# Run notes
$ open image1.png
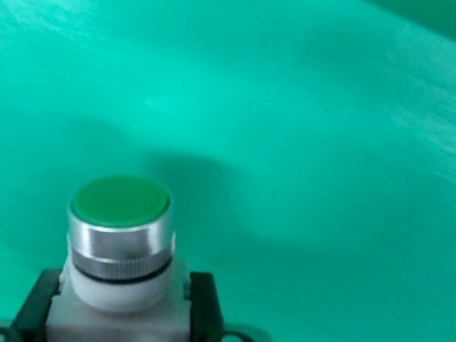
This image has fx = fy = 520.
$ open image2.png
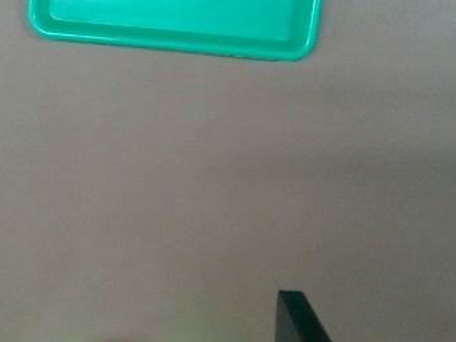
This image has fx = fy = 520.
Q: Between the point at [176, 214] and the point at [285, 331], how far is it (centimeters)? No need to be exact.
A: approximately 54 cm
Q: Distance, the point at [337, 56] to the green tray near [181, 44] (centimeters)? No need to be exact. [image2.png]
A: approximately 19 cm
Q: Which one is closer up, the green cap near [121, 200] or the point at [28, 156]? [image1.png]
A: the green cap near [121, 200]
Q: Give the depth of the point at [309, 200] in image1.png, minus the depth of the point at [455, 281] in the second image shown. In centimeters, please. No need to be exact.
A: -58 cm
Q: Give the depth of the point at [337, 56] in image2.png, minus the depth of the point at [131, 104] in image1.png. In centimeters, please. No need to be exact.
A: 48 cm
